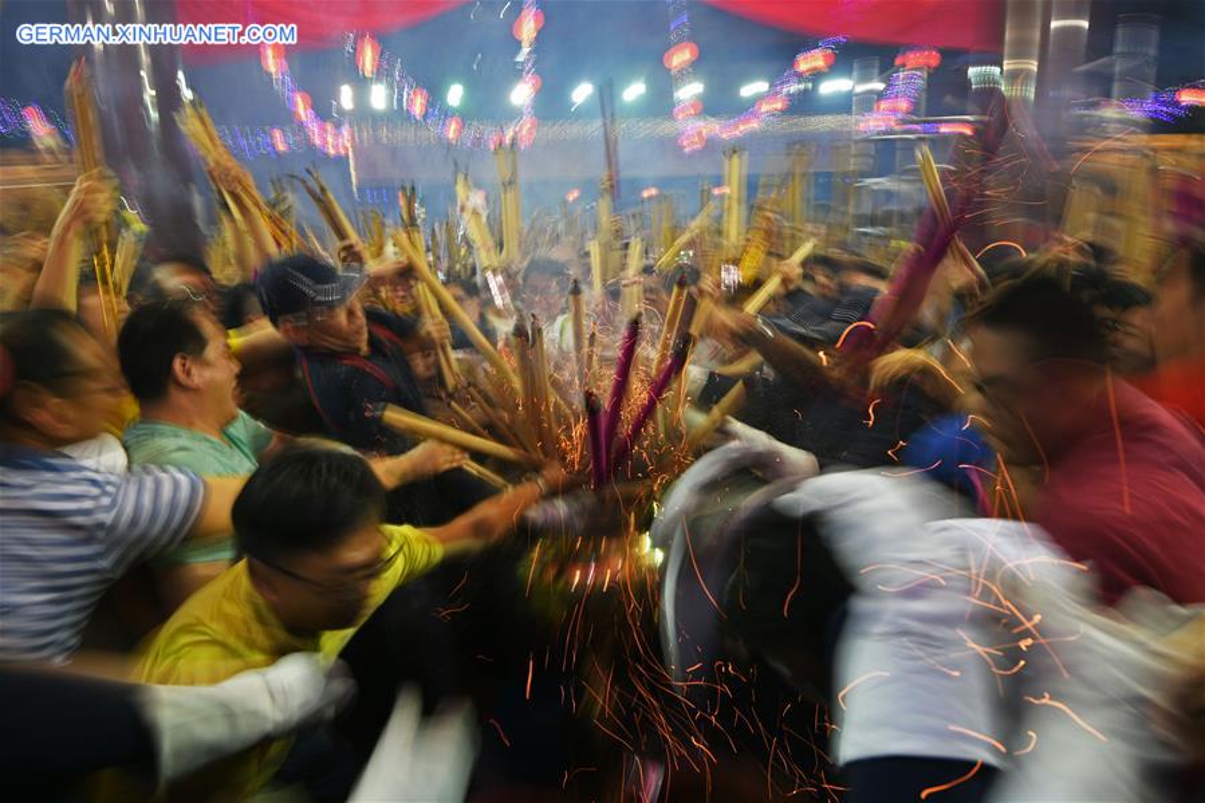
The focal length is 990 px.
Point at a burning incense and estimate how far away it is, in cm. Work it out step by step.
Pixel: (456, 310)
Endpoints: (398, 237), (516, 386)
Size in the image = √((516 − 398)² + (386 − 237)²) = 190 px
True size ≈ 35.8 cm
Distance = focal length × true size ÷ size in the image = 990 × 35.8 ÷ 190 = 186.5 cm
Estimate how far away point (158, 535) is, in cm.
164.8
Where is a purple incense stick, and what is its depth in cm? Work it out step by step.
Pixel: (650, 402)
Endpoints: (610, 472), (689, 335)
Size in the image = √((689 − 610)² + (472 − 335)²) = 158 px
True size ≈ 28.2 cm
Distance = focal length × true size ÷ size in the image = 990 × 28.2 ÷ 158 = 176.7 cm
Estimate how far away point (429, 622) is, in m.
1.782
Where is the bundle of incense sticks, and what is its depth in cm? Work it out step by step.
Pixel: (87, 164)
Endpoints: (79, 59), (111, 333)
Size in the image = √((111 − 79)² + (333 − 59)²) = 276 px
True size ≈ 49.9 cm
Distance = focal length × true size ÷ size in the image = 990 × 49.9 ÷ 276 = 179.0 cm
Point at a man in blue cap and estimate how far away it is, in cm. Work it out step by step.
Pixel: (361, 372)
Endpoints: (288, 256), (452, 516)
Size in the image = √((452 − 288)² + (516 − 256)²) = 307 px
True size ≈ 58.0 cm
Distance = focal length × true size ÷ size in the image = 990 × 58.0 ÷ 307 = 187.0 cm
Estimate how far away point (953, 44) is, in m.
2.031
